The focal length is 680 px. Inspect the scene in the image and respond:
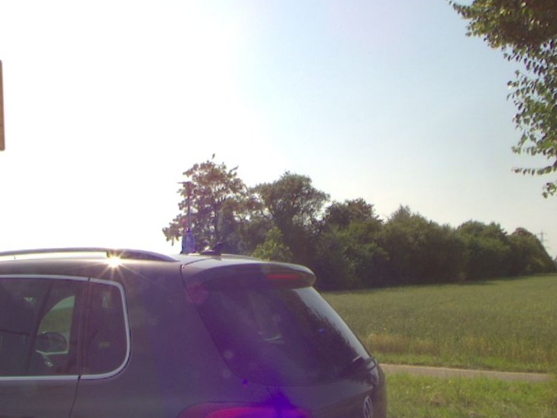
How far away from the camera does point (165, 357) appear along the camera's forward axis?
238 cm

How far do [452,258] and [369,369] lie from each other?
206 ft

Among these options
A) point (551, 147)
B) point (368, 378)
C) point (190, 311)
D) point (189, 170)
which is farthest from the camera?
point (189, 170)

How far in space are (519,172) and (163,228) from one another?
205 feet

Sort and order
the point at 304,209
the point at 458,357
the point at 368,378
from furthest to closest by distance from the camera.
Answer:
the point at 304,209
the point at 458,357
the point at 368,378

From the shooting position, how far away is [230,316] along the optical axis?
2.45 m

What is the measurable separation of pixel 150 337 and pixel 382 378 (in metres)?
1.16

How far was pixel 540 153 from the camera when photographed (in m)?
9.79

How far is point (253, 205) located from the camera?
51153mm

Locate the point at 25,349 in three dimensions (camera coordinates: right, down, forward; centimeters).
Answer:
(-103, 54, 261)

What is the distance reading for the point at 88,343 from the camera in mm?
2524

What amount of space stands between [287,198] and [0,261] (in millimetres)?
46654

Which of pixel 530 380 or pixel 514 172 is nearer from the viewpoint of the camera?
pixel 514 172

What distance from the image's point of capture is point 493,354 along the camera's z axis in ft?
48.8

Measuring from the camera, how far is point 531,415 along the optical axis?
8151 mm

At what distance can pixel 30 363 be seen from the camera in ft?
8.58

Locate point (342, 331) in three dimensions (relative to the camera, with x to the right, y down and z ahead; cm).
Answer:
(29, 55, 314)

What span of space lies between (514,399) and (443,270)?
60.5 metres

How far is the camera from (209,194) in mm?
70094

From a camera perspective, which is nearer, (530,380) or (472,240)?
(530,380)

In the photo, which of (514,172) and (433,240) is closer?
(514,172)

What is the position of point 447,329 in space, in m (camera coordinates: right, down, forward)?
(4.18, 2.93, 17.28)

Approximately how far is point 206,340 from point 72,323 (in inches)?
20.1
